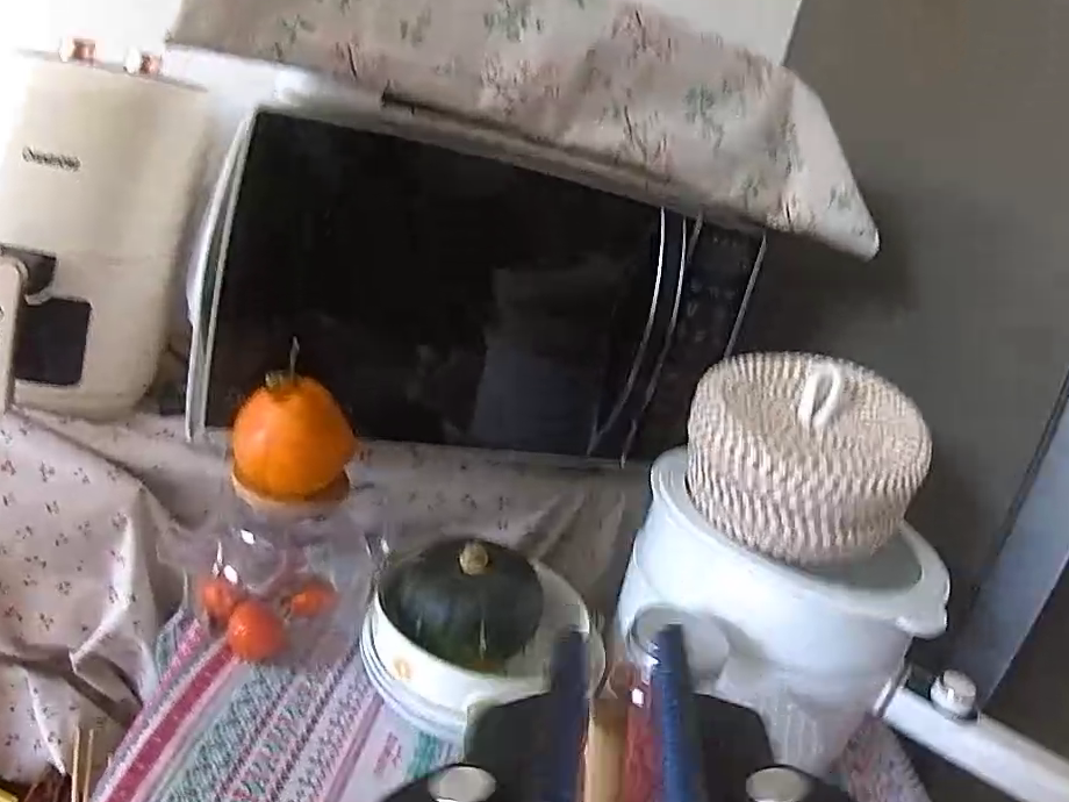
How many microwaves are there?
Just one
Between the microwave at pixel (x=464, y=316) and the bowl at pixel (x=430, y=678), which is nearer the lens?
The bowl.
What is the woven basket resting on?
The woven basket is resting on a white pot.
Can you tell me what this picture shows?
It shows a kitchen counter with a microwave partly draped in floral cloth, a cream air fryer, a dark green squash in a white dish, some orange and red produce, and a woven basket on a white pot, with gripper fingers at the bottom.
